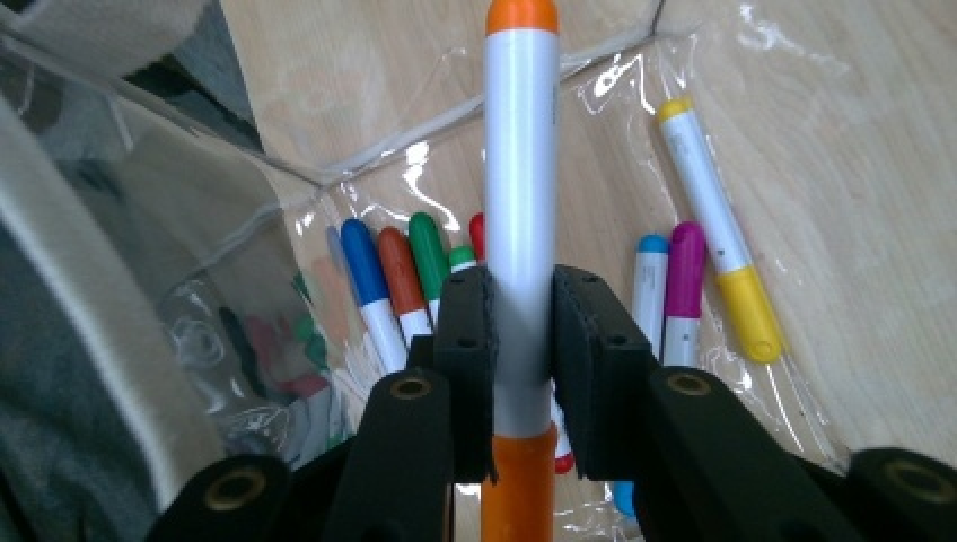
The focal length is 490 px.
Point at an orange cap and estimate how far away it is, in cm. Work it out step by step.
Location: (396, 260)
Opposite edges: (388, 229), (410, 310)
Size in the image = sqrt((410 - 388)**2 + (310 - 229)**2) = 84 px
Real size ~ 4.3 cm
Depth = focal length * real size / size in the image = 490 * 4.3 / 84 = 25.1 cm
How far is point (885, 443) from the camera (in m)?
0.23
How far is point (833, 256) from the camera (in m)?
0.24
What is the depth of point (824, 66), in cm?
24.3
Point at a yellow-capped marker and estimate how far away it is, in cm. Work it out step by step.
Location: (754, 326)
Opposite edges: (668, 103), (768, 359)
Size in the image = sqrt((768 - 668)**2 + (359 - 103)**2) = 275 px
Real size ~ 13.1 cm
Depth = focal length * real size / size in the image = 490 * 13.1 / 275 = 23.3 cm
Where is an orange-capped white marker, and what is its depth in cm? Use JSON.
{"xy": [536, 48], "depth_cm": 9.2}
